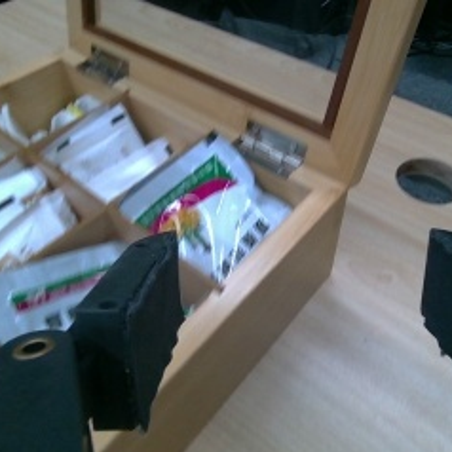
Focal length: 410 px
**Question:** Estimate the width of the hinge: is it above 0.04 metres? Answer yes or no.
**Answer:** No.

**Question:** which direction does the green-and-pink packet need to be dragged to reach the hinge, right or left?
**Answer:** Right.

